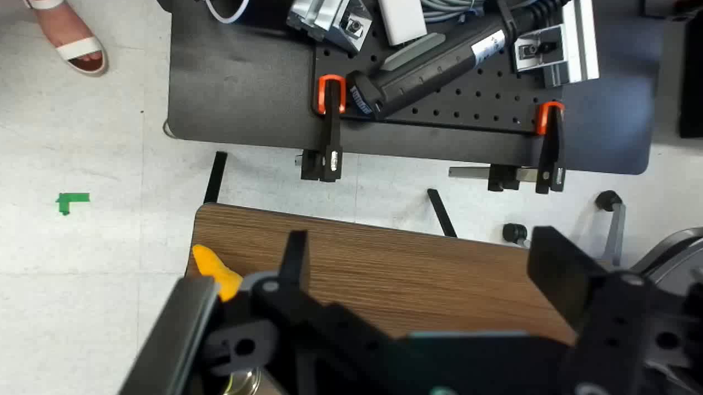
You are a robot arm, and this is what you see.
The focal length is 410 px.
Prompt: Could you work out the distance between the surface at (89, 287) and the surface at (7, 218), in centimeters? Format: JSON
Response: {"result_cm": 25.8}

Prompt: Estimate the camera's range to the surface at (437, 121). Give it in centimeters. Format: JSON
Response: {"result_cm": 45.9}

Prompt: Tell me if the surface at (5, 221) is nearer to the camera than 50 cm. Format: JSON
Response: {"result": false}

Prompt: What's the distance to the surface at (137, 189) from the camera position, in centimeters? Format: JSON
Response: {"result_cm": 110.1}

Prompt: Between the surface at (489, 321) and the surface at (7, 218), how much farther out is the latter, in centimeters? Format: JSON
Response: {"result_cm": 42.8}

